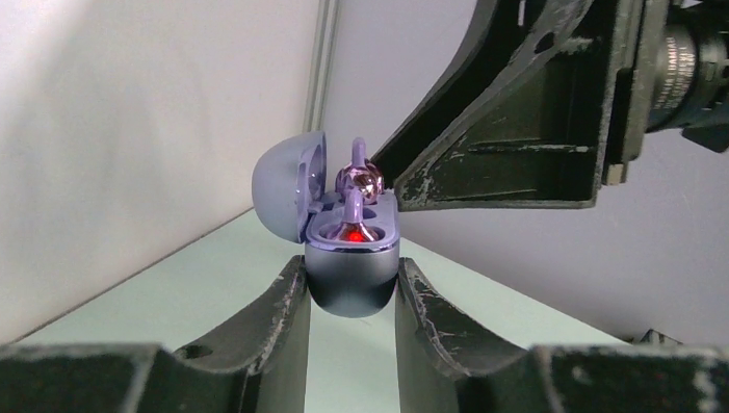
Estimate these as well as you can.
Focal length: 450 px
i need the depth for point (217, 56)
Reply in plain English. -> Along the camera's viewing axis, point (217, 56) is 64.6 centimetres out.
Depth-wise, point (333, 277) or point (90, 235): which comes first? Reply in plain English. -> Weighing point (333, 277) against point (90, 235) for camera distance, the nearer is point (333, 277).
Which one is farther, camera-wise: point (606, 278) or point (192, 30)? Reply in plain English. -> Between point (606, 278) and point (192, 30), the one lying at greater depth is point (606, 278).
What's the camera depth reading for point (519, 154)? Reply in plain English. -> Point (519, 154) lies at roughly 18.0 centimetres from the camera.
